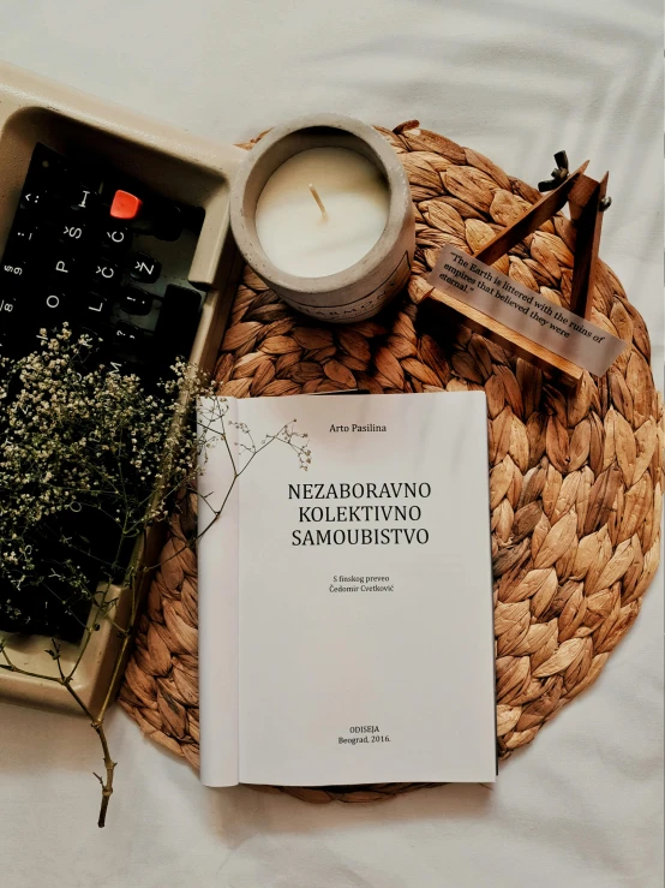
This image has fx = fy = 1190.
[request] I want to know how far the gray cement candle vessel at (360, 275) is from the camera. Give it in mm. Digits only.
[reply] 553
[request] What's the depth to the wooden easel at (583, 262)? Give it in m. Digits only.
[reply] 0.614
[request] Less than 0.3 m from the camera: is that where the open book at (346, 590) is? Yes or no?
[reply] No.
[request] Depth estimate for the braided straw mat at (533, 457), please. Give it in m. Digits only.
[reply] 0.633
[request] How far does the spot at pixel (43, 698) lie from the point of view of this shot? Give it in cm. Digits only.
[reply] 60.9
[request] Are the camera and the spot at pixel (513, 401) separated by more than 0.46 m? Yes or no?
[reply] Yes.
